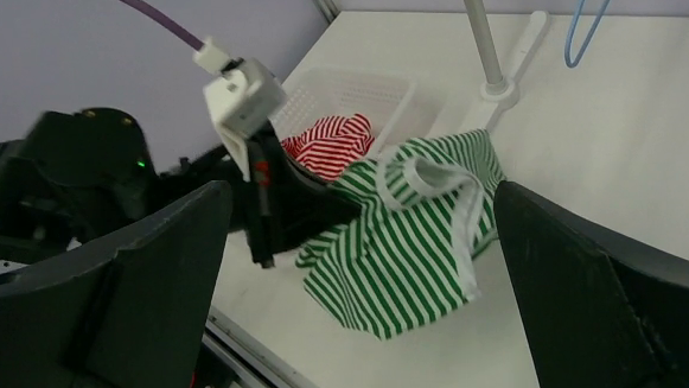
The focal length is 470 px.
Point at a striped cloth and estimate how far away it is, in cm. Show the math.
Pixel: (393, 271)
Endpoints: (376, 159), (438, 319)
Apparent span = √((438 − 376)² + (319 − 159)²) = 172 px
True span ≈ 13.8 cm
Depth = focal length × true span / apparent span = 470 × 13.8 / 172 = 37.7 cm
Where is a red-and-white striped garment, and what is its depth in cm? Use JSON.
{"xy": [337, 140], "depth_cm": 73.5}
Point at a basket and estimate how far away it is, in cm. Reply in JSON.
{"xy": [321, 93], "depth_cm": 87.3}
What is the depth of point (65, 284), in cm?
7.0
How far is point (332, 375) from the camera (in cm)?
57.5
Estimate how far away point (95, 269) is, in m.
0.079
